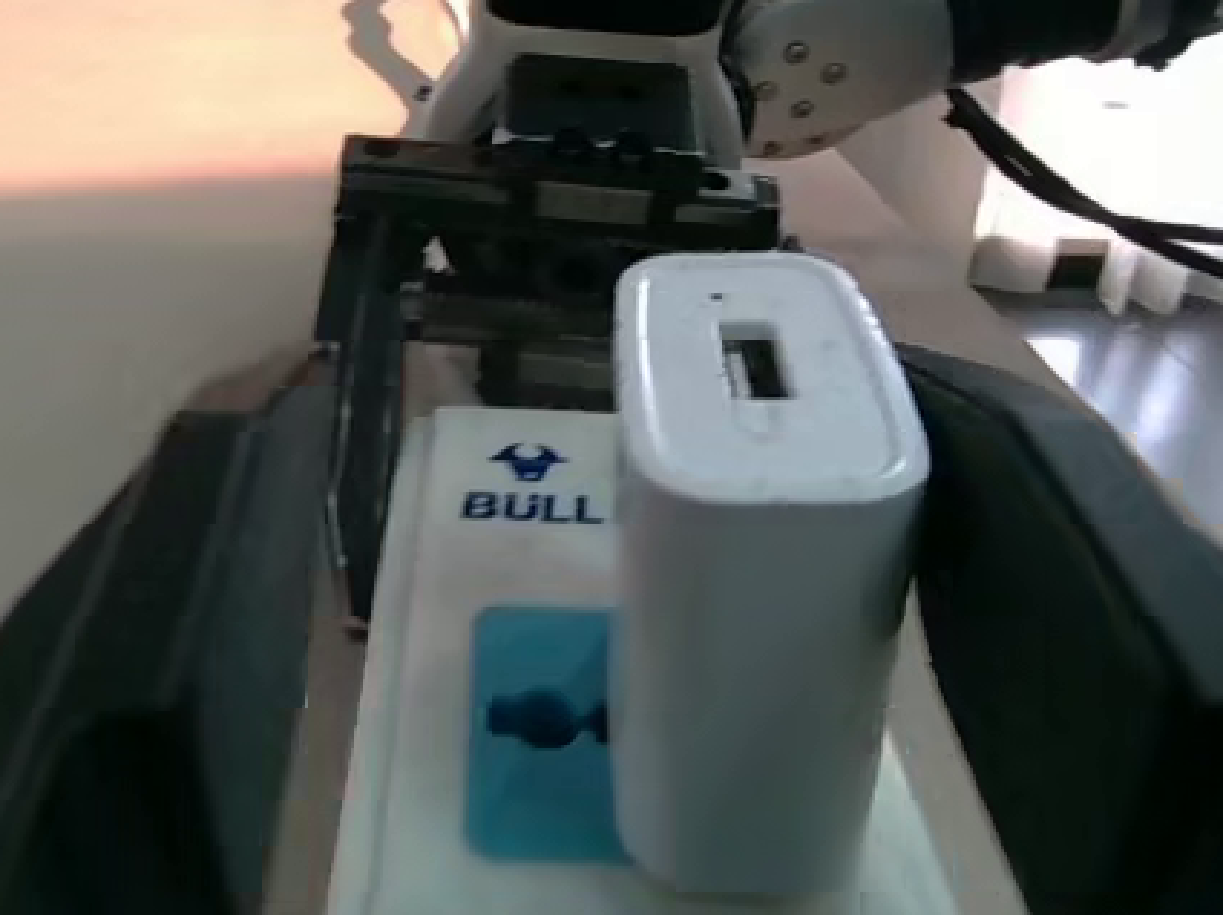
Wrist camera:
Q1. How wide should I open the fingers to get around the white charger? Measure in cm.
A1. about 2.1 centimetres

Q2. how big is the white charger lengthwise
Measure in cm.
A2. about 5.5 centimetres

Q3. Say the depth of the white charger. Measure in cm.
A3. about 8.5 centimetres

